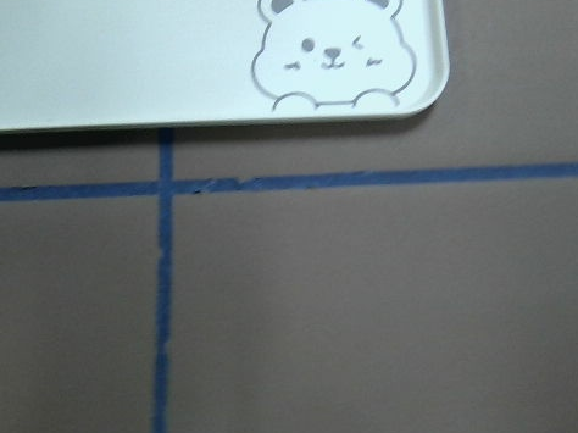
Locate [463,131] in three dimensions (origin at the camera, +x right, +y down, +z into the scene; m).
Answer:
(0.118, -0.057, 0.392)

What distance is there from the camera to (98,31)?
40.5 centimetres

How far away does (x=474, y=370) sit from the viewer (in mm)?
351

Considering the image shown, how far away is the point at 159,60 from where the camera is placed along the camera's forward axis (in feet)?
1.310

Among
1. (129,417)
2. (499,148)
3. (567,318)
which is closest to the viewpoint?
(129,417)

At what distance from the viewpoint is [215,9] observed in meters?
0.411

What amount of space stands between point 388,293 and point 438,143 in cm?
10.8

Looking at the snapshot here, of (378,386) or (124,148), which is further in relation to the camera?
(124,148)

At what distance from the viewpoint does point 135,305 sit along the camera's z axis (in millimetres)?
355

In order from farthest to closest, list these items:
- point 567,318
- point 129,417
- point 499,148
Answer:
point 499,148 → point 567,318 → point 129,417

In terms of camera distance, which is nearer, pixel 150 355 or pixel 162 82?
pixel 150 355

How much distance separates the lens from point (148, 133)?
0.386 m

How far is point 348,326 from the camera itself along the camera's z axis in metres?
0.355

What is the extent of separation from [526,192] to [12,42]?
1.216 ft

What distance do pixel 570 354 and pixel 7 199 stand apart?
0.376 m

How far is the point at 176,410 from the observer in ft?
1.112

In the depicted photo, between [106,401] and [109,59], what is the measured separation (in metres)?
0.235

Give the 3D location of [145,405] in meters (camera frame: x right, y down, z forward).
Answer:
(-0.088, 0.117, 0.339)

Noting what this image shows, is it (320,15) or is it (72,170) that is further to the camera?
(320,15)

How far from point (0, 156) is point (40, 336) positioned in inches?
5.02

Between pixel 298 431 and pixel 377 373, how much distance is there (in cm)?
6.0

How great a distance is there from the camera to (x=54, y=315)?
352 millimetres

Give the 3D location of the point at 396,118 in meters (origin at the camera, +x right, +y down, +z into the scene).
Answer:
(0.073, -0.066, 0.393)
